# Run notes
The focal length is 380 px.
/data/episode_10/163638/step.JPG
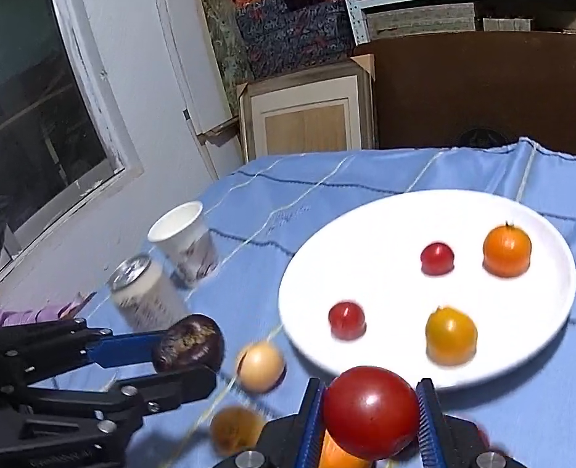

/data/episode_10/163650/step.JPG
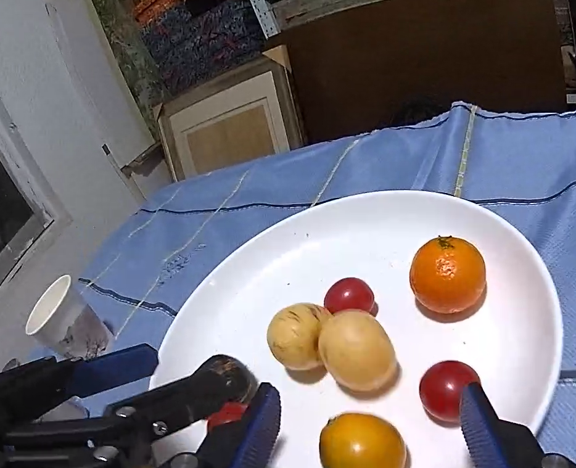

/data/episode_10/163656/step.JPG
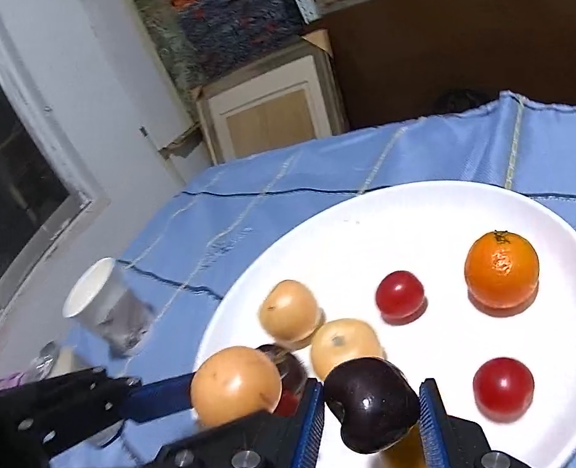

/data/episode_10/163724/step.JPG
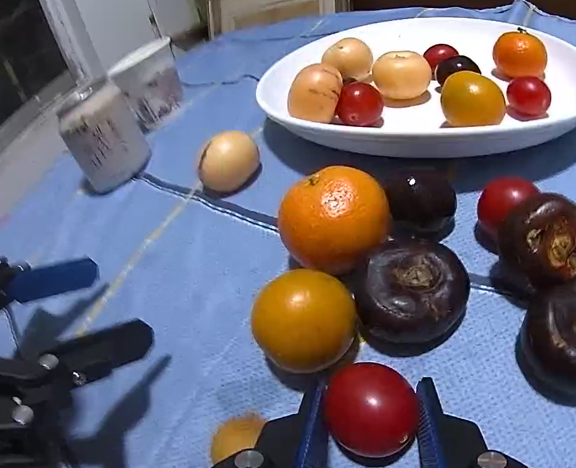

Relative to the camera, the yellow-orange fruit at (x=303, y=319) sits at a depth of 5 inches.
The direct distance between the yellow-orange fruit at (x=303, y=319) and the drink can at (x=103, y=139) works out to 10 inches.
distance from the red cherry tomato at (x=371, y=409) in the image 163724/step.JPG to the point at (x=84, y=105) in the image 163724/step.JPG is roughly 12 inches
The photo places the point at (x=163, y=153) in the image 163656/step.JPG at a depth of 59 inches.
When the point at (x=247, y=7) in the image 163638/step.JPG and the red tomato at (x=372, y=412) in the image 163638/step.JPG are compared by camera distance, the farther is the point at (x=247, y=7) in the image 163638/step.JPG.
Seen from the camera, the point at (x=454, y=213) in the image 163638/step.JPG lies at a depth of 15 inches.
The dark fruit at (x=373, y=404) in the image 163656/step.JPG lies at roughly 4 inches from the camera.
